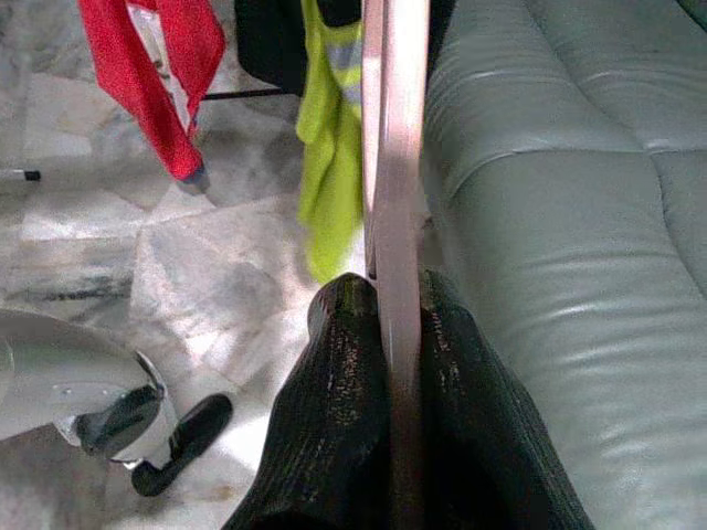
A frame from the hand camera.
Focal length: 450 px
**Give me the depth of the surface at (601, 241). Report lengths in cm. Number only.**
47.4

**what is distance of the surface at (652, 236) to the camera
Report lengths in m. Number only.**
0.488

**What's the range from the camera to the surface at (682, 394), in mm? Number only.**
388

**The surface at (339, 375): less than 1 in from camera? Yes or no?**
no

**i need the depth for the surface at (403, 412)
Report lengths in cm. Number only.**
6.5

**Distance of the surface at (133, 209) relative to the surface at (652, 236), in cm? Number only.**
99.9

